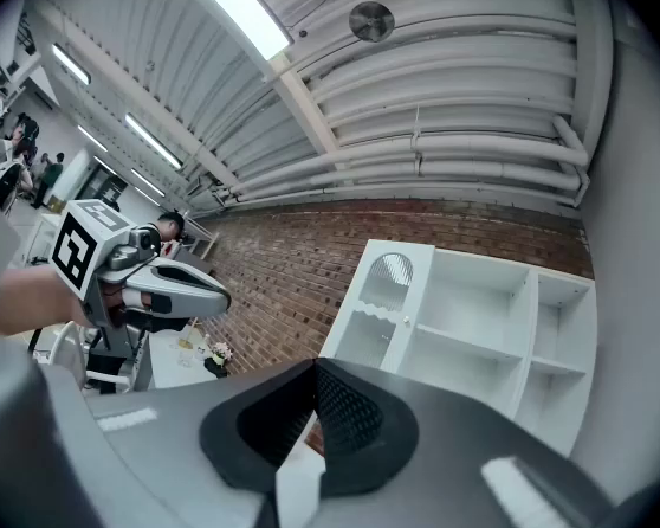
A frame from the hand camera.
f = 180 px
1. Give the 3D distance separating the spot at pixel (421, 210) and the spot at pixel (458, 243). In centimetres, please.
36.0 centimeters
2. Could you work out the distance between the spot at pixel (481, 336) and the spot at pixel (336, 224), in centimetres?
123.9 centimeters
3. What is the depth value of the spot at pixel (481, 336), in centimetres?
61.4 centimeters
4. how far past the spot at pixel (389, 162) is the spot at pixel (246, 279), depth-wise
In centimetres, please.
62.0 centimeters
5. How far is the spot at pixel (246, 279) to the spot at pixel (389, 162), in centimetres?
163.2 centimeters
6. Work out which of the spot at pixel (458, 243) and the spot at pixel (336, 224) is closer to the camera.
the spot at pixel (458, 243)
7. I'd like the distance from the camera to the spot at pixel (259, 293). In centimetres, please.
152.7 centimeters
